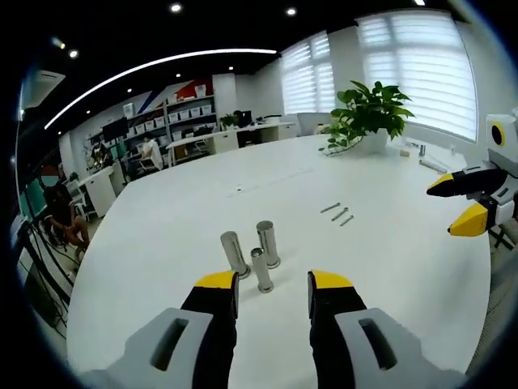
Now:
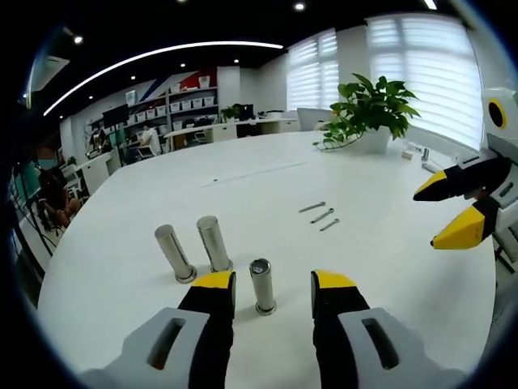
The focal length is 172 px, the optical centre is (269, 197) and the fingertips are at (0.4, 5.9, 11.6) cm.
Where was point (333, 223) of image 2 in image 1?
[349, 219]
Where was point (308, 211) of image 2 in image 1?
[328, 211]
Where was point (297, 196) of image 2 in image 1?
[314, 199]
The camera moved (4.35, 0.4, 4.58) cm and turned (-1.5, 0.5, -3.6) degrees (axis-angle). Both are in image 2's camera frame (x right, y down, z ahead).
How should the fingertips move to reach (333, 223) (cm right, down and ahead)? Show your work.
Same point in image 1: (349, 219)
Lens distortion: too large to triangulate
Depth ≈ 23.8 cm
Right of the camera ≈ 9.5 cm
Down from the camera ≈ 3.8 cm
From the fingertips = (right, down, depth) - fingertips = (9.5, 3.8, 23.8) - (0.4, 5.9, 11.6) = (9.1, -2.1, 12.2) cm
Between the fingers? no
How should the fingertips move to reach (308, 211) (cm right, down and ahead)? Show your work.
Same point in image 1: (328, 211)
Lens distortion: too large to triangulate
Depth ≈ 27.0 cm
Right of the camera ≈ 6.4 cm
Down from the camera ≈ 2.3 cm
From the fingertips = (right, down, depth) - fingertips = (6.4, 2.3, 27.0) - (0.4, 5.9, 11.6) = (6.0, -3.6, 15.4) cm
Between the fingers? no
